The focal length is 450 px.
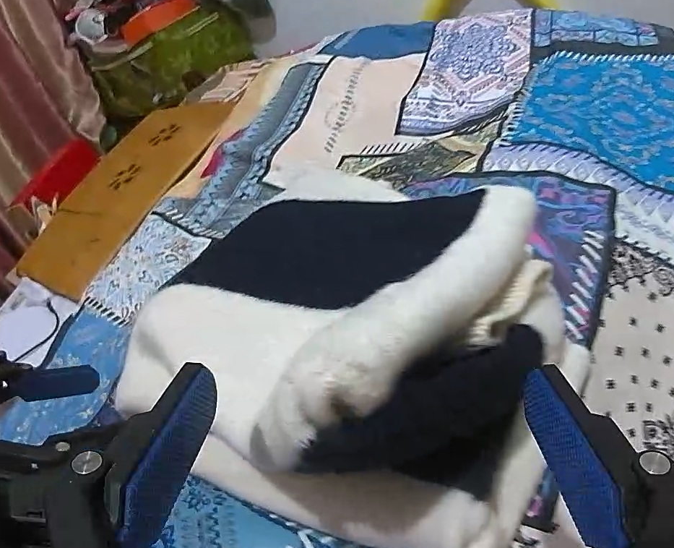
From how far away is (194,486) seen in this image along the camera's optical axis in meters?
0.21

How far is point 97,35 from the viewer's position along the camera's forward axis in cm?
146.0

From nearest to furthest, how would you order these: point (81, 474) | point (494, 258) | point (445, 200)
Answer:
1. point (81, 474)
2. point (494, 258)
3. point (445, 200)

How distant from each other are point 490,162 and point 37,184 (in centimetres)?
107.7

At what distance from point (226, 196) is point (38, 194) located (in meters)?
0.70

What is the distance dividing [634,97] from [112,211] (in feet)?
2.74

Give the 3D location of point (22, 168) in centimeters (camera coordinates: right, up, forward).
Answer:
(-122.6, 39.2, 138.4)

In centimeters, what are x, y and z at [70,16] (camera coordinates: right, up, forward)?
(-118.3, 109.1, 144.6)

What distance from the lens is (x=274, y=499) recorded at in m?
0.19

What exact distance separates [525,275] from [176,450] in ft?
0.54

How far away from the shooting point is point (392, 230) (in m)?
0.22

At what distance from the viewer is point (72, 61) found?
1.52 meters

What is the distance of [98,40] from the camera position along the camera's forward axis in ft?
4.77

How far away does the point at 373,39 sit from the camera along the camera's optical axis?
2.423ft

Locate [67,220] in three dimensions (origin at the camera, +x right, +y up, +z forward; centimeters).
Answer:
(-55.1, 10.4, 78.8)

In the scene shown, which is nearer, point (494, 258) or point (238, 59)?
point (494, 258)

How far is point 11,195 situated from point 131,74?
0.66 meters

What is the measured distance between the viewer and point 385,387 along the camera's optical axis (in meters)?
0.13

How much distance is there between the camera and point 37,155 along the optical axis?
4.703 ft

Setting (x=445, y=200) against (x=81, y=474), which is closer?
(x=81, y=474)

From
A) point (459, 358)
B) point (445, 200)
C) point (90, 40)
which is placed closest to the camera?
point (459, 358)

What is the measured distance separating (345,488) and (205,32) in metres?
1.71

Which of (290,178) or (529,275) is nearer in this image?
(529,275)
